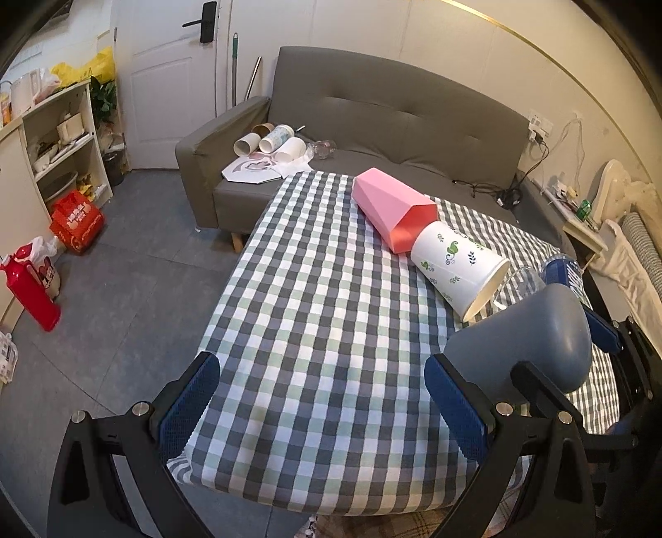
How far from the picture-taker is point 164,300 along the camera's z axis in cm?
75.4

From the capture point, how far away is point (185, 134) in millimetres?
1116

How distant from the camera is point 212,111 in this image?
100.7cm

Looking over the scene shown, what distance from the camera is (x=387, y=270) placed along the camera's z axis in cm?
23.8

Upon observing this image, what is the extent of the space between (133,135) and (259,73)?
3.254ft

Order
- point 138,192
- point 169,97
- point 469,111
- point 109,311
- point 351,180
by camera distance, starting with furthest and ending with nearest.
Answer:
point 138,192
point 169,97
point 469,111
point 109,311
point 351,180

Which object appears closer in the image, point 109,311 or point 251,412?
point 251,412

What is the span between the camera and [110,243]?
881 millimetres

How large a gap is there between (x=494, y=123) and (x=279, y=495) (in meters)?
1.271

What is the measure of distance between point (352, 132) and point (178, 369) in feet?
3.471

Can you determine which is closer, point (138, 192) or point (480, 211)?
point (480, 211)

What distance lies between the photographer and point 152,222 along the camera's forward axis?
993 millimetres

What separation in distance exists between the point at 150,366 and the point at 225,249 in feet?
1.681

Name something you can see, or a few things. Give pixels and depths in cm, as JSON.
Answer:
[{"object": "checked table", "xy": [315, 290], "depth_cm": 21.2}, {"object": "white paper cup", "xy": [459, 269], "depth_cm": 18.5}, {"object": "pink box", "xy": [391, 207], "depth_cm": 23.2}]

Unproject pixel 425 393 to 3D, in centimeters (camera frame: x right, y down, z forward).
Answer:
(7.7, 8.0, 16.3)

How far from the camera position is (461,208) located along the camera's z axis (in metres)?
0.351

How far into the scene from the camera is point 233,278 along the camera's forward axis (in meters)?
0.208

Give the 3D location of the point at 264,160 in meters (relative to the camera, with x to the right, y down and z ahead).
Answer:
(-0.194, -0.419, 0.785)
